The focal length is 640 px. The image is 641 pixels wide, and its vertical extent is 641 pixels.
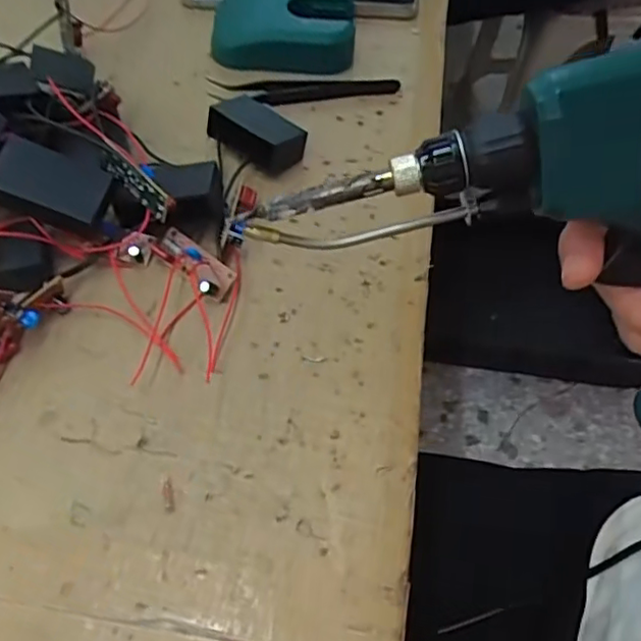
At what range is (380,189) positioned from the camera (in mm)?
217

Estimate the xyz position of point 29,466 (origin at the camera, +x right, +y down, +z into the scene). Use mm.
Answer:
(-115, 58, 254)

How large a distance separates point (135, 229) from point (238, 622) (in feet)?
0.621

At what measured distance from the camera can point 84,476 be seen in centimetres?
25.3

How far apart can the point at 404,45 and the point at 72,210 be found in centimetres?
26.7

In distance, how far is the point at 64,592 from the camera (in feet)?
0.751

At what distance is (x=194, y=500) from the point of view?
250 millimetres

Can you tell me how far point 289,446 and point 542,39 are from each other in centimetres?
110.7

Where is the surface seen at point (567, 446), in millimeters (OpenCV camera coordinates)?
(439, 225, 1146)

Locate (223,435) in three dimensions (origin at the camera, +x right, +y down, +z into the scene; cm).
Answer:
(-4.0, 4.8, 26.7)

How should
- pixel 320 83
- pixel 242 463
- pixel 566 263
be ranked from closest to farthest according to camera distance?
pixel 566 263 → pixel 242 463 → pixel 320 83

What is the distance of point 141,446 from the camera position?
0.859ft

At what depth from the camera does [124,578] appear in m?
0.233

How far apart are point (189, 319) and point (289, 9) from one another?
0.754 feet

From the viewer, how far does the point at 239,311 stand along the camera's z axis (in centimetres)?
30.5

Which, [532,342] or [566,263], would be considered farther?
[532,342]

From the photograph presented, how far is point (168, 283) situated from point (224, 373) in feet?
0.184

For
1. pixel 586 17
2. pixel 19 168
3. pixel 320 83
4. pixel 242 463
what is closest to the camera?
pixel 242 463

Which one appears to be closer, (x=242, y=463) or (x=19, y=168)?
(x=242, y=463)

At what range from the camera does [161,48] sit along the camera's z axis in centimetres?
41.4

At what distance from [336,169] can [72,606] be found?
250mm

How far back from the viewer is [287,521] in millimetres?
247

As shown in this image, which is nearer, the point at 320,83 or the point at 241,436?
the point at 241,436
